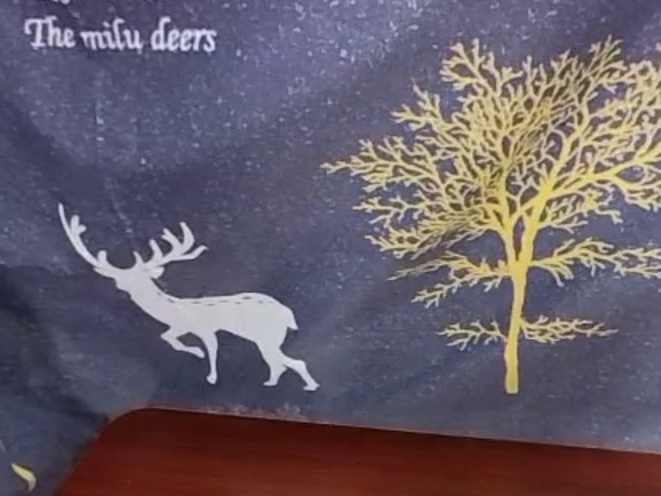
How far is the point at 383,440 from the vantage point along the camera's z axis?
0.795 metres

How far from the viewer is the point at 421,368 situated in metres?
0.682

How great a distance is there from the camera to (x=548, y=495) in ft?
2.254

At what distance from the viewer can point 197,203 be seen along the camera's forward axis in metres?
0.577

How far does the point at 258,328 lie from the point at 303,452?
18.7 cm

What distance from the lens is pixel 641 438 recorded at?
69.3 cm

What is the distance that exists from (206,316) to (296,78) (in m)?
0.297

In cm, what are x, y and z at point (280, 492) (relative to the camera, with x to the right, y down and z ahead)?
(-5.2, 27.2, 73.4)

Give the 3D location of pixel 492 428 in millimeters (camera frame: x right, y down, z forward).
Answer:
(163, 203, 731)

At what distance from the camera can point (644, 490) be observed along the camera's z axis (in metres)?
0.666

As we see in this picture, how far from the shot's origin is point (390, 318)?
65.5 centimetres

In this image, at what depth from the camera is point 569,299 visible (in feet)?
1.926

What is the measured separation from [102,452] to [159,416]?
0.075 meters

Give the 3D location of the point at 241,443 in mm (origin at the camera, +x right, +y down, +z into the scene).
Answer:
(-99, 237, 813)

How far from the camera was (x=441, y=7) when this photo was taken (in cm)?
44.4

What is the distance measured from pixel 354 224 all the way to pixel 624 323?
0.775 feet
